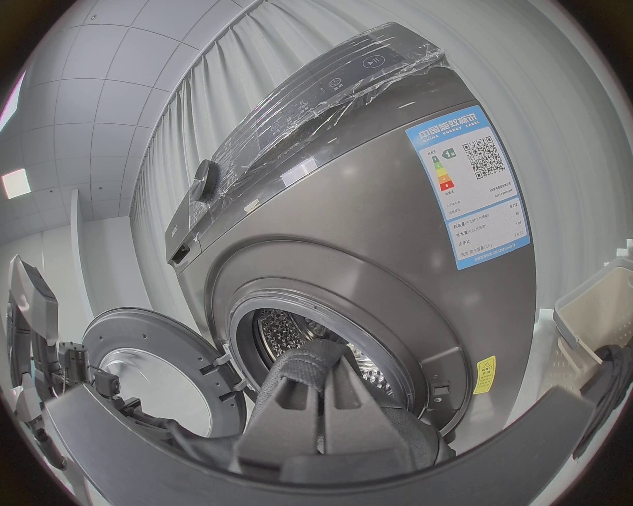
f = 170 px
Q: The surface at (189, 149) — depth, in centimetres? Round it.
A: roughly 106 cm
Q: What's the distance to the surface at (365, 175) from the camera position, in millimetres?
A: roughly 123 mm
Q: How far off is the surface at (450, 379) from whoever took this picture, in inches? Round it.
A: roughly 5 in
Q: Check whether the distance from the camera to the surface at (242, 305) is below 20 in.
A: yes
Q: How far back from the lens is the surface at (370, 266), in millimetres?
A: roughly 143 mm
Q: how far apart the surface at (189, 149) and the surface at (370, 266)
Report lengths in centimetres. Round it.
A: roughly 166 cm
